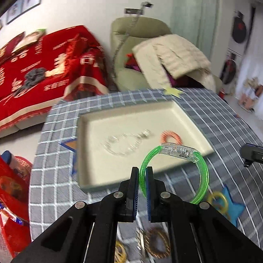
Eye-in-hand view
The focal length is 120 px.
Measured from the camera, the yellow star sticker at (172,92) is 48.1 centimeters away.
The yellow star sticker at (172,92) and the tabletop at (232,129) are 28.0 centimeters apart.
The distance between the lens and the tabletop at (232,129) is 32.9 centimeters.
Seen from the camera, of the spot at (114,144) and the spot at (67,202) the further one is the spot at (114,144).
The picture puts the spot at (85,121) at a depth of 33.6 centimeters.
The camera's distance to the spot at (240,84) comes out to 159.4 centimeters.
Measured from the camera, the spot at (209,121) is 35.4 centimeters away.
